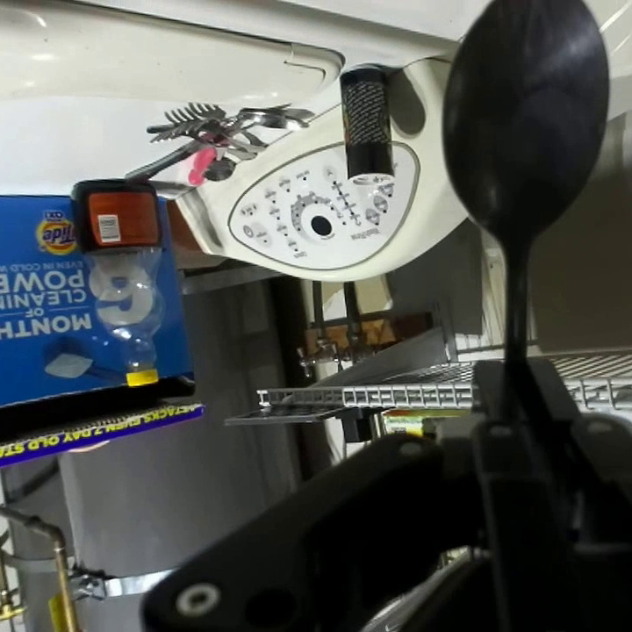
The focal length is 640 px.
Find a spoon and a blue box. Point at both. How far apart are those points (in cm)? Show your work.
Spoon: pixel (527, 80), depth ≈ 14.8 cm
Blue box: pixel (13, 343), depth ≈ 74.5 cm
Difference in the image plane ≈ 48.5 cm
Depth difference = 74.5 - 14.8 = 59.7 cm
Total distance = √(difference in the image plane² + depth difference²) = √(48.5² + 59.7²) = 76.9 cm
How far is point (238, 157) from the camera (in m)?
0.72
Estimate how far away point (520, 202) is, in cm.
15.5
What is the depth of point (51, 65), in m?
0.42
